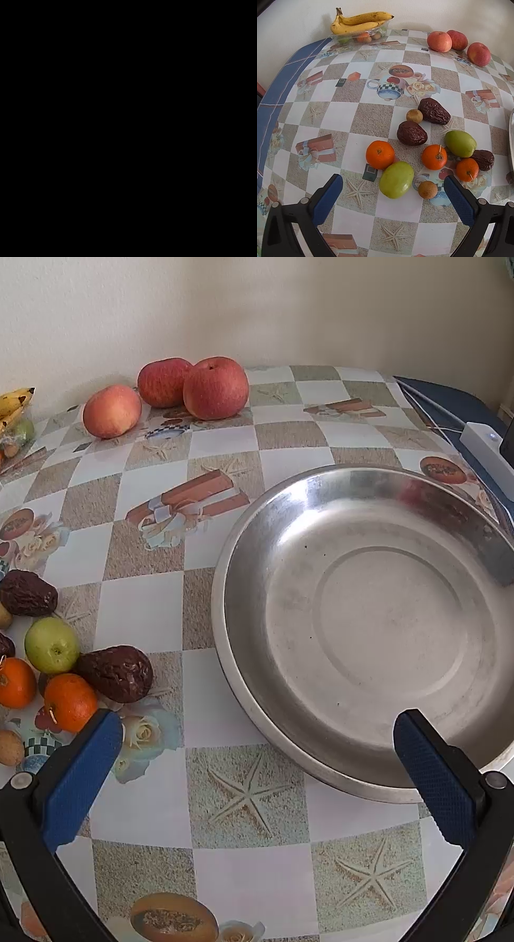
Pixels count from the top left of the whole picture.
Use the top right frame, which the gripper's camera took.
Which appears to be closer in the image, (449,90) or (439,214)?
(439,214)

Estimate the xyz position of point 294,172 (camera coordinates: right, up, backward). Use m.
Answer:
(-0.183, -0.080, -0.180)

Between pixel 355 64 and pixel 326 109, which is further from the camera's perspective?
pixel 355 64

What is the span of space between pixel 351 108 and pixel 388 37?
30.5 centimetres

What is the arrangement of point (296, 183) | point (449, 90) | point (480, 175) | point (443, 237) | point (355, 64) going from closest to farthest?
1. point (443, 237)
2. point (480, 175)
3. point (296, 183)
4. point (449, 90)
5. point (355, 64)

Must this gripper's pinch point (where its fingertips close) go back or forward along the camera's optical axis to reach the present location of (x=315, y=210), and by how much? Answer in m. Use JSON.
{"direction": "back", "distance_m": 0.072}

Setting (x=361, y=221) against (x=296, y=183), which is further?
(x=296, y=183)

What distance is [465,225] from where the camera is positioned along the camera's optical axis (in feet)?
0.381

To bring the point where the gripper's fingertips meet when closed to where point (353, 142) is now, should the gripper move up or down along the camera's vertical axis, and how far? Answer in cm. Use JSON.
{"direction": "up", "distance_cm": 2.4}

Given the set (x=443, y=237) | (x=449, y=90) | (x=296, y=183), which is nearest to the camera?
(x=443, y=237)

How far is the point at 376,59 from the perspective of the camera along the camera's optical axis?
26.9 centimetres

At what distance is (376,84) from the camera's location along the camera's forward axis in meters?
0.237

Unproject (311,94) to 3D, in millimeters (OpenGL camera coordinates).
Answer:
(-181, 87, -251)

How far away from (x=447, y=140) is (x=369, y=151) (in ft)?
0.368

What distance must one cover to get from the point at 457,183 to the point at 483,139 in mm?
158

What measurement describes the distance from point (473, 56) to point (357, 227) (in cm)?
47.9

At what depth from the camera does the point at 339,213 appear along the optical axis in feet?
0.484

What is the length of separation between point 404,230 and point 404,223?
0.012 m

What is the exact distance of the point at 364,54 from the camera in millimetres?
283

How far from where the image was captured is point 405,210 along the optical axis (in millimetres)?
144

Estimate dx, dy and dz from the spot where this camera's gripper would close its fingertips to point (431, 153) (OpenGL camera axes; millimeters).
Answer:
(52, 15, -21)

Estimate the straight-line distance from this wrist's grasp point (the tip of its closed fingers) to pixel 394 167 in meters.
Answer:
0.017

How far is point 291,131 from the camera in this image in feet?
0.712

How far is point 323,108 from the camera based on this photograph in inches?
8.99

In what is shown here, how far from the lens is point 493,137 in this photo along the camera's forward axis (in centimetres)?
17.1

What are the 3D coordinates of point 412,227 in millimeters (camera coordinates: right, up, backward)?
(37, -145, -131)

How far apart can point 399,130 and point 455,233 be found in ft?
0.639
